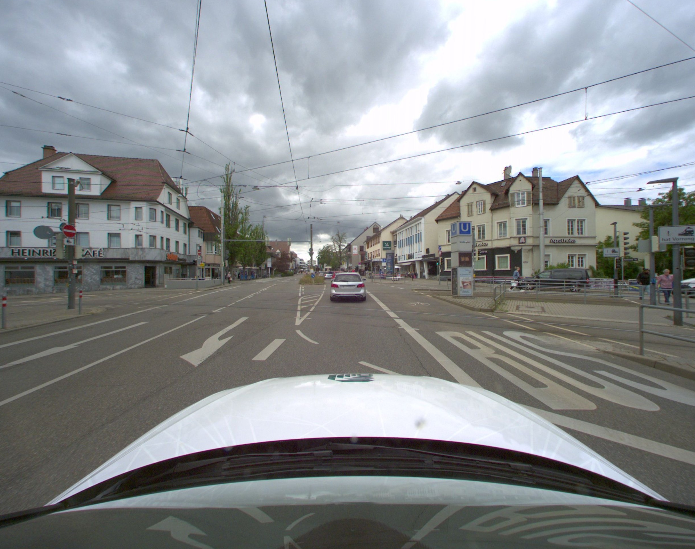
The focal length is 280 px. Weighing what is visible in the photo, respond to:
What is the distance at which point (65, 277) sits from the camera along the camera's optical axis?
3315cm

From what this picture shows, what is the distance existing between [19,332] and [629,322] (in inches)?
712

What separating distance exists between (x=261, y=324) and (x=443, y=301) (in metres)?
8.95

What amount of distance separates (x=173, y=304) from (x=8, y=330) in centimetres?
701

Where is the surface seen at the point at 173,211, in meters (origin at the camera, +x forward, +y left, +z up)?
(36.10, 22.86, 8.17)

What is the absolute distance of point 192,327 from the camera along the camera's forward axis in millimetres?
8256

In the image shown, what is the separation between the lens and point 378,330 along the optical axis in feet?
23.9

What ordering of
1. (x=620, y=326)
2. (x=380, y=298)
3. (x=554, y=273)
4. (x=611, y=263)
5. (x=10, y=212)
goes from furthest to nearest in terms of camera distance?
(x=611, y=263) > (x=10, y=212) > (x=554, y=273) > (x=380, y=298) > (x=620, y=326)

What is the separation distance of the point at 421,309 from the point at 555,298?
875 centimetres

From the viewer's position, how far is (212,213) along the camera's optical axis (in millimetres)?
56839

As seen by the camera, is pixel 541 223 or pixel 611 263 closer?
pixel 541 223

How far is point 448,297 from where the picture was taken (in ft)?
46.3

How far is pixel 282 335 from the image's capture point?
271 inches

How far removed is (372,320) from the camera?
29.1ft

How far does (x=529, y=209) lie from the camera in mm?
30268

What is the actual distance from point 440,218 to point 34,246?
152ft

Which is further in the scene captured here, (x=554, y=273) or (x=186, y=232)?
(x=186, y=232)

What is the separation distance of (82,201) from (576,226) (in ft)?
175

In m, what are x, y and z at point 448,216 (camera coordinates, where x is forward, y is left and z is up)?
(38.14, -13.94, 7.95)

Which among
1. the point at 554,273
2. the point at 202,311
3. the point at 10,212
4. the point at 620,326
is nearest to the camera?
the point at 620,326

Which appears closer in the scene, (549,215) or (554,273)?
(554,273)

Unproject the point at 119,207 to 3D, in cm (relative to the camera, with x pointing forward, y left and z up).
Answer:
(2933, 2433, 701)

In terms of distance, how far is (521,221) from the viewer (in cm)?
3073
